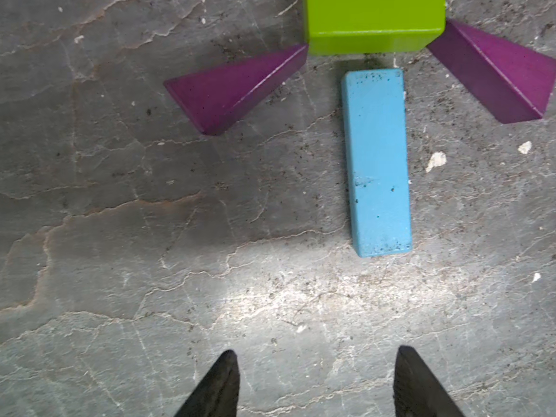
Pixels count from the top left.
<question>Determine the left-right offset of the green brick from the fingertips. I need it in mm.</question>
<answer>Right: 25 mm</answer>
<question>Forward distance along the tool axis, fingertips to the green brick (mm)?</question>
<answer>About 94 mm</answer>
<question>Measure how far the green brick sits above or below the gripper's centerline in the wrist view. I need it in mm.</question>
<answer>Up: 94 mm</answer>
